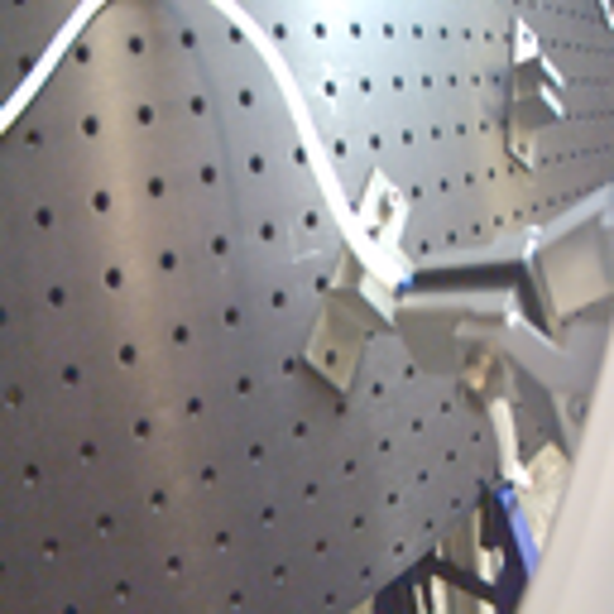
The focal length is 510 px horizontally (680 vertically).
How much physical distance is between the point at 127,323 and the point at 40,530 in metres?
0.074

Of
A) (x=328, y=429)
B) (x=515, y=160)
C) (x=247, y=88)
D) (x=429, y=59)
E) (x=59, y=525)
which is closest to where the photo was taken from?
(x=59, y=525)

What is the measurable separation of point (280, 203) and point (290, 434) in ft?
0.271

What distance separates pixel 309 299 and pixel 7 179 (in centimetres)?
14.4

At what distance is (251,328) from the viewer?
0.751ft

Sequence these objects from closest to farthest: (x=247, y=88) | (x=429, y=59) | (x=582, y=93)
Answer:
(x=247, y=88) → (x=429, y=59) → (x=582, y=93)

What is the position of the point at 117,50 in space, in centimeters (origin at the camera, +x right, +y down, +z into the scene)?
(-8.3, -8.4, 19.4)

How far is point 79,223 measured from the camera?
188 mm

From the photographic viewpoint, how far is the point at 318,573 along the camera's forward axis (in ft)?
0.812

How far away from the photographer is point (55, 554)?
18.1 cm

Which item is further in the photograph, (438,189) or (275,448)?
(438,189)

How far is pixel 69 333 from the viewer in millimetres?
186

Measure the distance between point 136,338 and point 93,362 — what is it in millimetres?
20

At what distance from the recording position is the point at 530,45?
34.8 cm

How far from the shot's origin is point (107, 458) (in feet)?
0.634

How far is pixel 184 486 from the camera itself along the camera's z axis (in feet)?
0.691

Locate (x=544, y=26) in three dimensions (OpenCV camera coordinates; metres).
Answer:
(0.195, -0.179, 0.367)

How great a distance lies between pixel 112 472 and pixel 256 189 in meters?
0.114

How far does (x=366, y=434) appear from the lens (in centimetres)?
26.4

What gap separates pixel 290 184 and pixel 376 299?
2.30 inches

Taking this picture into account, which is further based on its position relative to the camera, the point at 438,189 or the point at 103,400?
the point at 438,189

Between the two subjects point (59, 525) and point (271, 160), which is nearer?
point (59, 525)

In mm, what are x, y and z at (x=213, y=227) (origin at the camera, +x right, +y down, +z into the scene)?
(-43, -28, 219)
